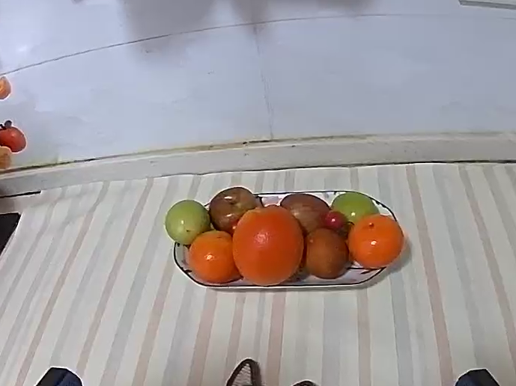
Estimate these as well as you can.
(1) Which side of the large orange near (267, 239) needs a block so the smaller orange near (375, 239) can't slide sideways into it, right or left, from the camera's view? Return JSON.
Solution: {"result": "right"}
(2) Looking from the camera, on which side of the large orange near (267, 239) would you find the green apple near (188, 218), left or right? Return JSON.
Solution: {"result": "left"}
(3) Trimming a strip off just one side edge, which side, right or left, would you crop to cut out the smaller orange near (375, 239) but keep the green apple? Return JSON.
Solution: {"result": "right"}
